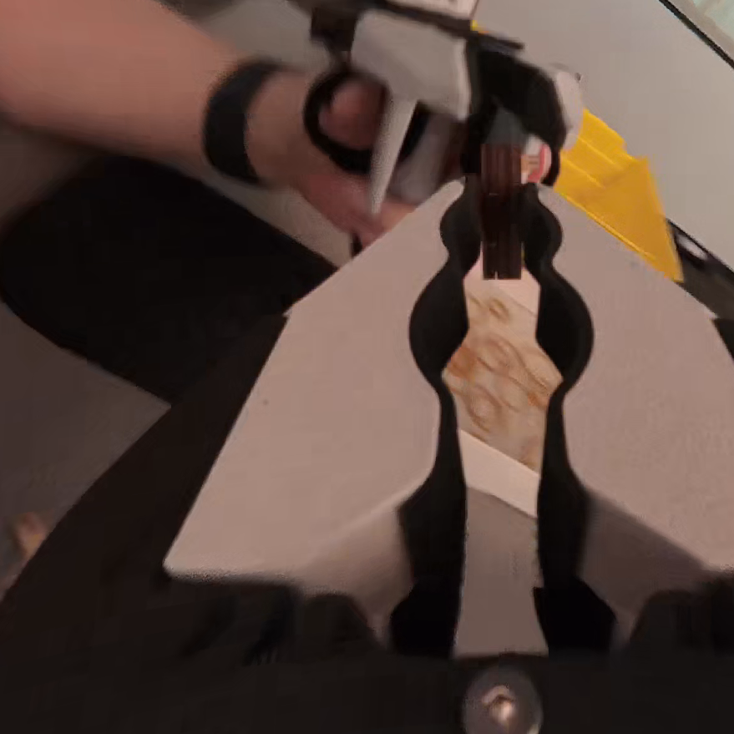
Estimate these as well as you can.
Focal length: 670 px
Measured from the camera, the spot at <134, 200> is 0.368 metres away.
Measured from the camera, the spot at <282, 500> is 0.077 metres away.
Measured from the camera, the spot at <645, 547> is 0.066 metres away.
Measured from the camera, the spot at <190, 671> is 0.066 metres away.
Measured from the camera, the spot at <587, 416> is 0.078 metres away.
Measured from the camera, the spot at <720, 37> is 2.405 metres away.
